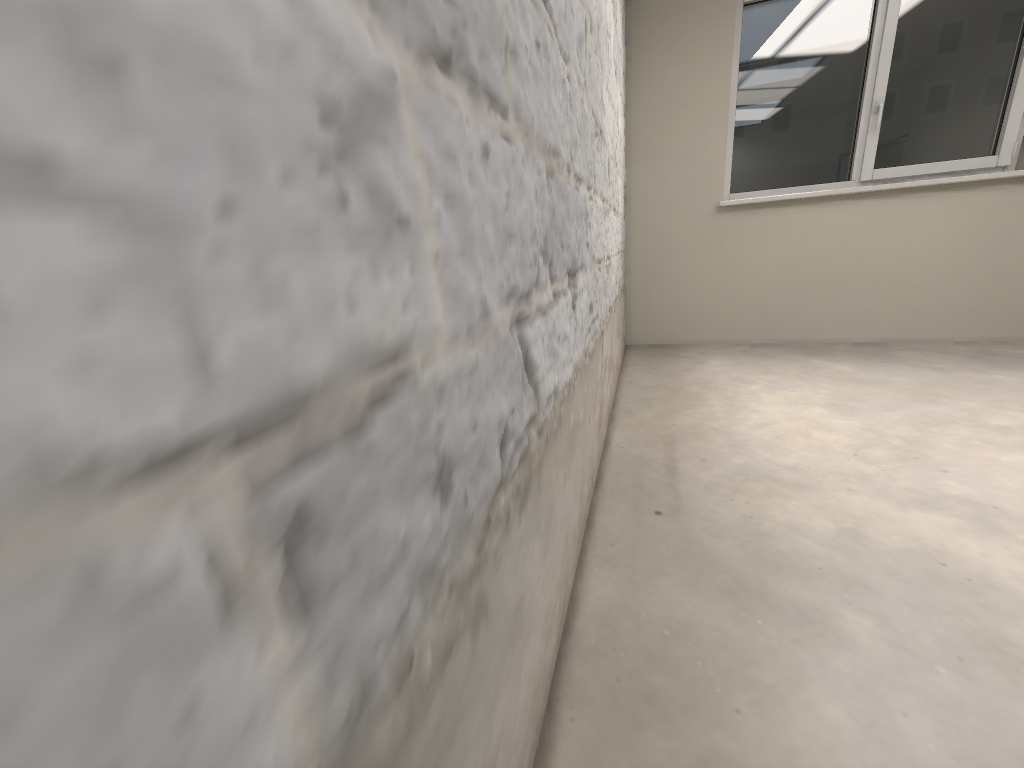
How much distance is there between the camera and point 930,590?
0.910m

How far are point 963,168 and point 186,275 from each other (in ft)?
12.542

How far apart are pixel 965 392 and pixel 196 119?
2802mm

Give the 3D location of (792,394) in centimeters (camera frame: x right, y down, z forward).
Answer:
(137.3, 5.1, 204.3)

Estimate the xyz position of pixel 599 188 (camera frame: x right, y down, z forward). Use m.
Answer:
(0.305, -0.681, 1.454)

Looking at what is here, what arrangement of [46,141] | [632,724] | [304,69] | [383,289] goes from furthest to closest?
[632,724] → [383,289] → [304,69] → [46,141]

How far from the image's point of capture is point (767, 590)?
0.944 meters

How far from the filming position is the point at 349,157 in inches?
9.39

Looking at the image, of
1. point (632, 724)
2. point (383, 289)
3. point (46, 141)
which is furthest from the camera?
point (632, 724)

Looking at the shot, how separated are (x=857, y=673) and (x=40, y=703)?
3.545ft

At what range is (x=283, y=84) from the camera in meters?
0.194

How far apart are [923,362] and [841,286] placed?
0.688 metres

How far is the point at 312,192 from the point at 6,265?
124 mm

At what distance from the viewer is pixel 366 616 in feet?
0.876

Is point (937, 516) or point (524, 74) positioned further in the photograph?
point (937, 516)

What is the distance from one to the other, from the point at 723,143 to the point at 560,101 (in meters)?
2.533

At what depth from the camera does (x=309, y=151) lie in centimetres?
20.8

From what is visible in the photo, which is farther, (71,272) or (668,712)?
(668,712)

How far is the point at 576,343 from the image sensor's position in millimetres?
1006

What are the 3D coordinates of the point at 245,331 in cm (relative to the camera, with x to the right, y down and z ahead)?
(-11.4, -2.3, 17.9)

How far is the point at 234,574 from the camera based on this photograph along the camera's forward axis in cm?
17.8

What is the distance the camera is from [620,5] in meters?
2.217

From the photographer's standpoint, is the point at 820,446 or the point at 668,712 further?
the point at 820,446
